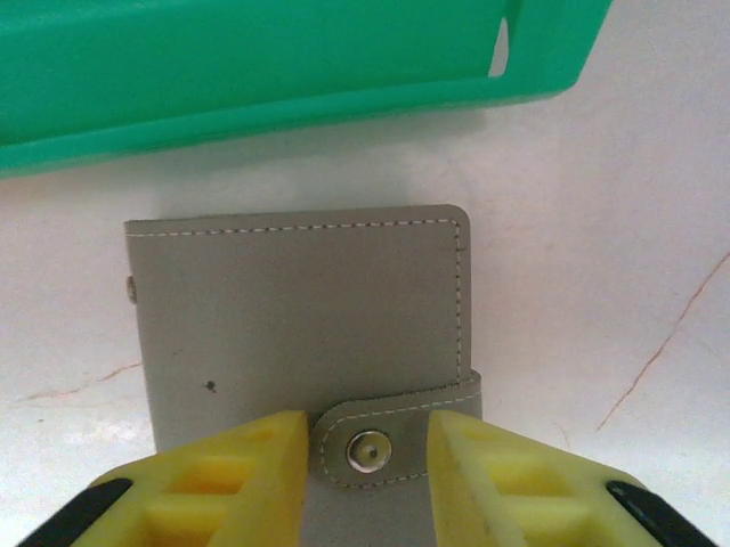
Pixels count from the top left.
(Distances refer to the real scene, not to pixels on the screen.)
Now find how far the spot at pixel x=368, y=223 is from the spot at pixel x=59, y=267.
3.3 inches
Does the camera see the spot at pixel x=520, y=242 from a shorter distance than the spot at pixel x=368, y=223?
no
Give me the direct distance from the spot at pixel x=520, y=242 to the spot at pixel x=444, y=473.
2.5 inches
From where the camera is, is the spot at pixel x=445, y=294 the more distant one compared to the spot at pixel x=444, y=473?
yes
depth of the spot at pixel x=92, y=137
3.1 inches
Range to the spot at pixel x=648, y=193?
4.6 inches
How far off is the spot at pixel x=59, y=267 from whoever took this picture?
4.5 inches
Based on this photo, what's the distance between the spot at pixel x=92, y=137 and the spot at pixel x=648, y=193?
5.0 inches
